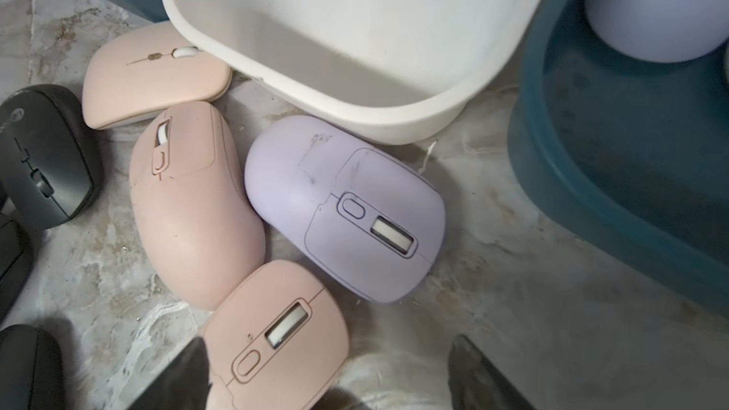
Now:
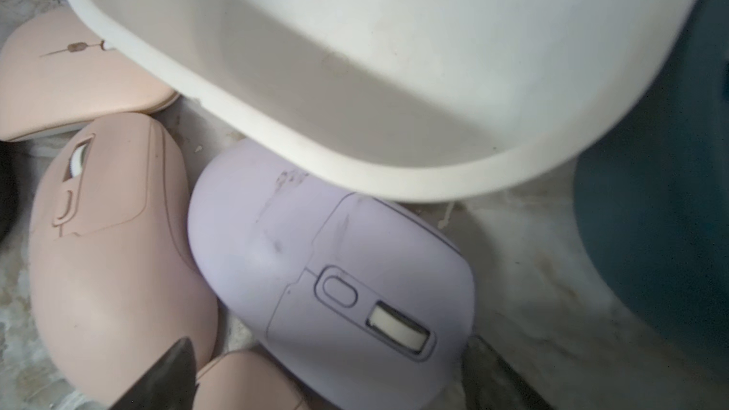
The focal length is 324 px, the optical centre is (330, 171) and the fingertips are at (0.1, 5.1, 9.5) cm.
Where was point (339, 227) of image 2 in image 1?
[353, 169]
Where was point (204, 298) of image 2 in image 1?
[255, 225]
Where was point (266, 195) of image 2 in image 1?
[305, 148]
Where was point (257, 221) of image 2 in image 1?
[298, 165]
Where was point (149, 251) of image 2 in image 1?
[219, 190]
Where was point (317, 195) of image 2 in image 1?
[338, 147]
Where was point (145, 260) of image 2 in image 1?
[216, 196]
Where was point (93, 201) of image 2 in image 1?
[179, 156]
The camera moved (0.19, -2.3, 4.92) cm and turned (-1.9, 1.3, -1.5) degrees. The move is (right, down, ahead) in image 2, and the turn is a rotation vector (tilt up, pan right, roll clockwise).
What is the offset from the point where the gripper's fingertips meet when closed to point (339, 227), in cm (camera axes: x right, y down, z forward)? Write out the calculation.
Match in image 1: (353, 169)
Lens distortion: small
With the camera's turn undone = (353, 169) rotated by (1.9, -1.3, 1.5) degrees = (346, 159)
Parallax in y = 159 - 227 = -68 px
Pixels from centre = 159 - 171 = -12 px
Depth = (focal length · move down - pixels from centre · move ahead) / parallax = (324 · (-2.3) - (-12) · 4.92) / (-68) = (-745.2 - (-59.04)) / (-68) = -686.16 / (-68) = 10.1 cm
Right of the camera = (x - centre x) · depth / focal length = (339 - 330) · 10.1 / 324 = 0.3 cm
Down from the camera = (y - centre y) · depth / focal length = (227 - 171) · 10.1 / 324 = 1.7 cm
From the fingertips = (right, down, depth) - fingertips = (0.3, 1.7, 10.1) - (0.1, 5.1, 9.5) = (0.2, -3.4, 0.6) cm
Is that point where the fingertips would close? no
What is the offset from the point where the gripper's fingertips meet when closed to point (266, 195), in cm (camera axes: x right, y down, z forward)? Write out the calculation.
Match in image 1: (305, 148)
Lens distortion: small
With the camera's turn undone = (305, 148) rotated by (1.9, -1.3, 1.5) degrees = (298, 136)
Parallax in y = 136 - 195 = -59 px
Pixels from centre = 136 - 171 = -35 px
Depth = (focal length · move down - pixels from centre · move ahead) / parallax = (324 · (-2.3) - (-35) · 4.92) / (-59) = (-745.2 - (-172.2)) / (-59) = -573 / (-59) = 9.7 cm
Right of the camera = (x - centre x) · depth / focal length = (266 - 330) · 9.7 / 324 = -1.9 cm
Down from the camera = (y - centre y) · depth / focal length = (195 - 171) · 9.7 / 324 = 0.7 cm
From the fingertips = (right, down, depth) - fingertips = (-1.9, 0.7, 9.7) - (0.1, 5.1, 9.5) = (-2.0, -4.4, 0.2) cm
Is that point where the fingertips would close? no
